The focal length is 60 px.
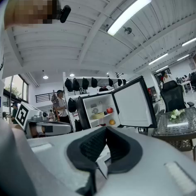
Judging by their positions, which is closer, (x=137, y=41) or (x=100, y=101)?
(x=100, y=101)

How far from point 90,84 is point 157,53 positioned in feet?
13.17

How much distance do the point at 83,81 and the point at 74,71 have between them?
1893 mm

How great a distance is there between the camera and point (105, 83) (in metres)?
2.14

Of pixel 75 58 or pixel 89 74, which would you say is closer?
pixel 75 58

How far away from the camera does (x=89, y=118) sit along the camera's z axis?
784 mm

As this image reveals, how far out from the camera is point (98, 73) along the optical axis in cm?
335.4

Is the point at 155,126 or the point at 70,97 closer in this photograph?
the point at 155,126

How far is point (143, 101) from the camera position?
0.44m

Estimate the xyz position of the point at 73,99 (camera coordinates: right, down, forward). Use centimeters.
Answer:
(-48.6, 3.4, 120.2)

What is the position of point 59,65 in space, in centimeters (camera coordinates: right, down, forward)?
(-134.2, -107.5, 185.7)

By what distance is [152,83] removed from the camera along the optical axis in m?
3.36

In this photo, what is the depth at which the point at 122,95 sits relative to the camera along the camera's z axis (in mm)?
629

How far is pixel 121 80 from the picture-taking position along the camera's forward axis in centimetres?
199.5

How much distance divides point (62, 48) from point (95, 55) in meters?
1.19

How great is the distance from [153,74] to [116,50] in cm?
405.0

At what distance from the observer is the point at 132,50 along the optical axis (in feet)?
6.53
